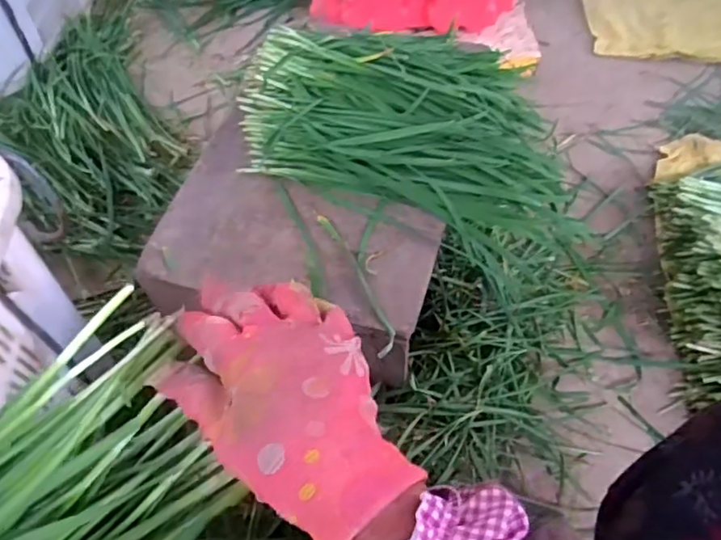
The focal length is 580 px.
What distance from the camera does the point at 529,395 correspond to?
707mm

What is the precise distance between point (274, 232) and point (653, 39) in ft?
2.805

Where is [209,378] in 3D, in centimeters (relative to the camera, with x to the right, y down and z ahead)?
(-7.6, 5.5, 29.2)

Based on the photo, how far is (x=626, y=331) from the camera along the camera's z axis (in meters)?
0.748

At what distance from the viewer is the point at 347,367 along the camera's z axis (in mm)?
299

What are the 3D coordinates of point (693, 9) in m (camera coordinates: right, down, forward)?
(0.639, -0.499, 1.104)

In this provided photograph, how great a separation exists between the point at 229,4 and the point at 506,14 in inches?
21.63

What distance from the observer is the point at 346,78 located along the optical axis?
64.2 centimetres

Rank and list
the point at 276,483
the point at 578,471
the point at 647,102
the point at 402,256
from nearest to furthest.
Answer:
the point at 276,483, the point at 402,256, the point at 578,471, the point at 647,102

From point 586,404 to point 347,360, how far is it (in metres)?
0.511

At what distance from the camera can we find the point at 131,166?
0.886 metres

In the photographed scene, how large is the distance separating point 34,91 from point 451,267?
720 mm

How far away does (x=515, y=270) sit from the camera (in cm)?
79.0

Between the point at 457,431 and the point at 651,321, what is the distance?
33.5 cm

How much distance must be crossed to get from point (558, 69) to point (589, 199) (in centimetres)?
29.3

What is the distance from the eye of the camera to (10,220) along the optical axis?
44.5 centimetres

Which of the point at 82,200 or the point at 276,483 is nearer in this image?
the point at 276,483

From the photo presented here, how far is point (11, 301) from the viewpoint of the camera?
502mm

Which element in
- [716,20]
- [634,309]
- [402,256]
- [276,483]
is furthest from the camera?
[716,20]

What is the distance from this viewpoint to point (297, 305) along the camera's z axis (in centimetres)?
32.1

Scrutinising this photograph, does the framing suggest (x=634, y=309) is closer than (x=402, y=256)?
No

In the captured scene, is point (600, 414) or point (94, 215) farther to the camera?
point (94, 215)

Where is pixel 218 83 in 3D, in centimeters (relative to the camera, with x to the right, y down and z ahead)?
(-25.9, -34.0, 105.0)
